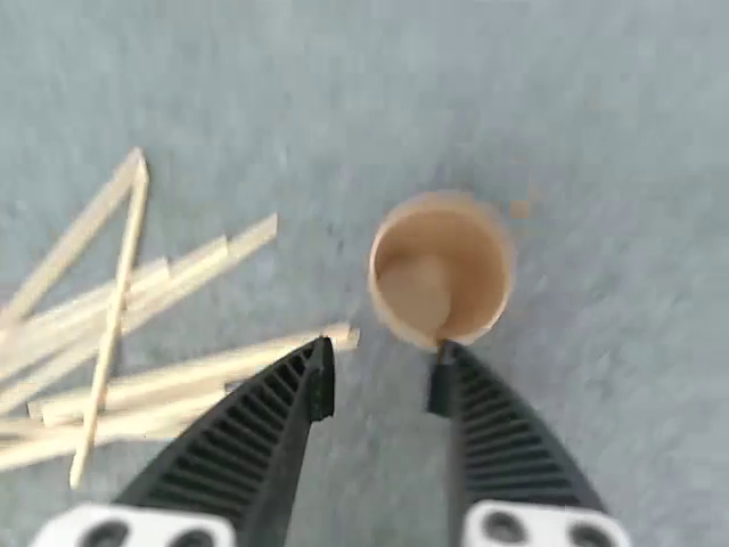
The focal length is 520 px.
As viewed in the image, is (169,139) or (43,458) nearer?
(43,458)

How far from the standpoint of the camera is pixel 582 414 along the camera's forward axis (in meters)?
0.337

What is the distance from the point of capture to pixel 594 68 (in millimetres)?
381

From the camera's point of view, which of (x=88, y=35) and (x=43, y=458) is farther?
(x=88, y=35)

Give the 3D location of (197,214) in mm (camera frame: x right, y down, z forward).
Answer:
(-104, -34, 336)

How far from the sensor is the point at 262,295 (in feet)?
1.082

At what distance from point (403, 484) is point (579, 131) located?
0.269 m

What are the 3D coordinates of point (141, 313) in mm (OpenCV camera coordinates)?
(-134, 29, 320)

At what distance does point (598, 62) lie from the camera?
0.382 metres

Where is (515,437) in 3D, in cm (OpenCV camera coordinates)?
(2.9, 3.1, 9.5)

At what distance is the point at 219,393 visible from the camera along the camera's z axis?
1.032ft

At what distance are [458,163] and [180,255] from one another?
0.196 m

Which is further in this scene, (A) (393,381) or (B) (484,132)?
(B) (484,132)

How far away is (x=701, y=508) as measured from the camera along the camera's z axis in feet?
1.081

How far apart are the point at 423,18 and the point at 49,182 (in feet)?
0.913

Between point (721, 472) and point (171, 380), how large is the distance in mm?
355

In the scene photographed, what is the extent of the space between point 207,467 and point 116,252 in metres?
0.274

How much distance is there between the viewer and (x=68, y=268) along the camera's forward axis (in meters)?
0.322

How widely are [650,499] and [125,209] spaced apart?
1.252 ft

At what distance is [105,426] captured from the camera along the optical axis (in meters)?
0.304

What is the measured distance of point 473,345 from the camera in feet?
1.117
